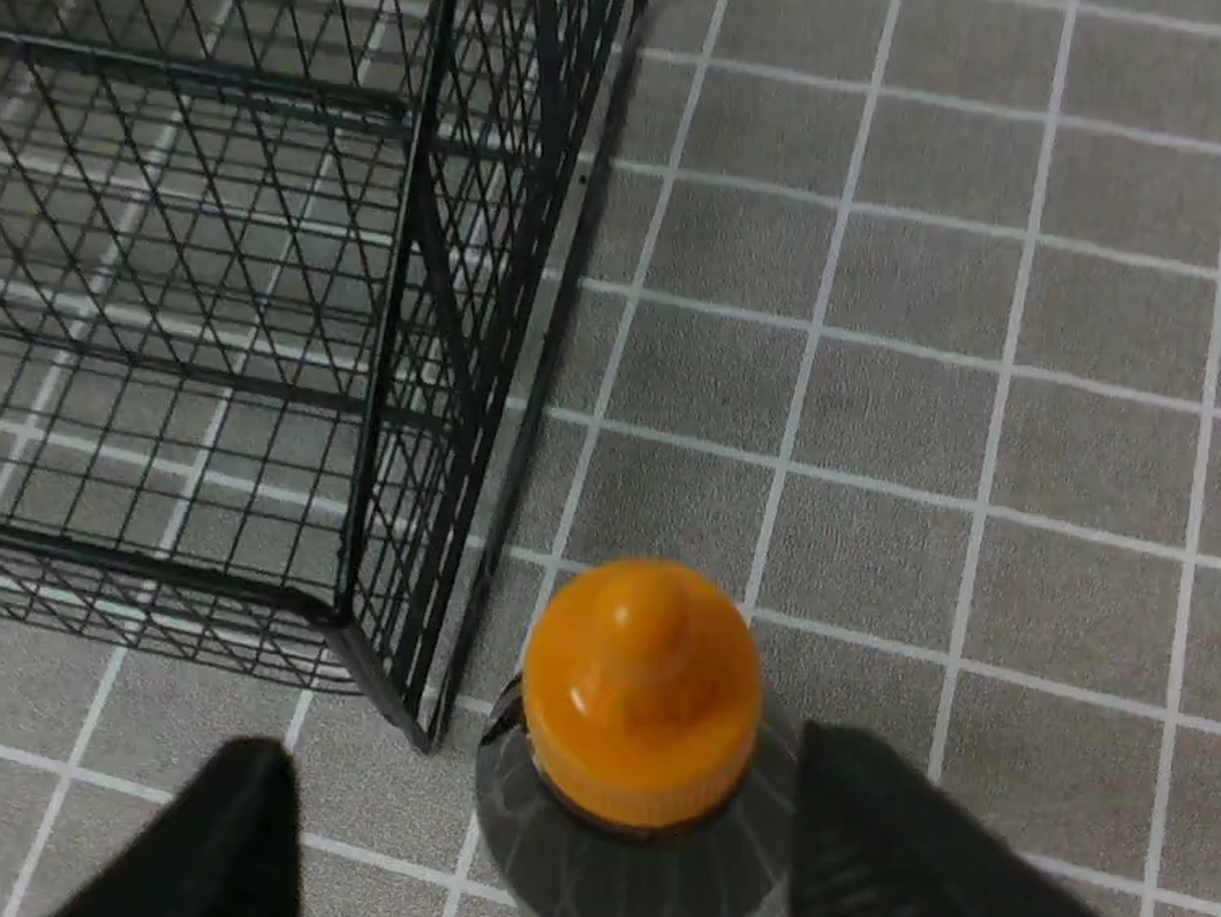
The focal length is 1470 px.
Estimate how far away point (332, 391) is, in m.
0.387
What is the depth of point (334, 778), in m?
0.342
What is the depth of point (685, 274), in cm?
39.4
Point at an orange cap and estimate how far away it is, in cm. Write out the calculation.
Location: (645, 674)
Edges: (523, 693), (761, 693)
Size in the image = 761 - 523 = 238 px
Physical size ≈ 3.1 cm
Distance from the camera = focal length · physical size / size in the image = 1470 · 3.1 / 238 = 19.1 cm
